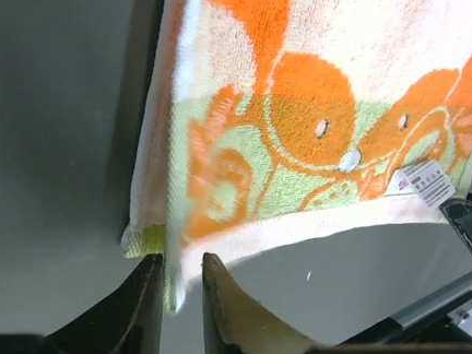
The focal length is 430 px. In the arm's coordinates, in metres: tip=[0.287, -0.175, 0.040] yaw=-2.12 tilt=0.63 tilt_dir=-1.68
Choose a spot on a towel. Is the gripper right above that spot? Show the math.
Towel: at (319, 69)
Going straight down, the gripper lands at: (146, 228)
Gap right in the image ≈ 0.078 m
Gap up in the image ≈ 0.049 m
Image right, in the arm's axes = (cos(yaw), sin(yaw)) = (cos(-2.12), sin(-2.12)) = (-0.522, -0.853)
Image up, in the arm's axes = (-sin(yaw), cos(yaw)) = (0.853, -0.522)
Move = gap right × image right + gap up × image up = 0.078 × (-0.522, -0.853) + 0.049 × (0.853, -0.522) = (0.001, -0.092) m
Goal = tip + move = (0.287, -0.175) + (0.001, -0.092) = (0.288, -0.267) m
Distance to move = √(0.001² + (-0.092)²) = 0.092 m
Lined up (within 0.02 m)? 0.092 ≥ 0.02, so no
